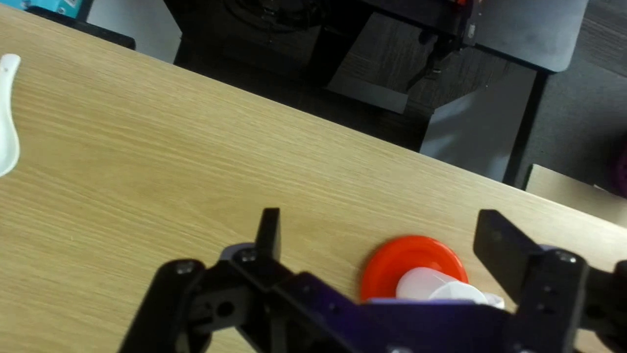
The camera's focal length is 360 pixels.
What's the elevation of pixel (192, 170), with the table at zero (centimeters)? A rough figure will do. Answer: 0 centimetres
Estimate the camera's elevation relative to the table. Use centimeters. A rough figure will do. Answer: 44 centimetres
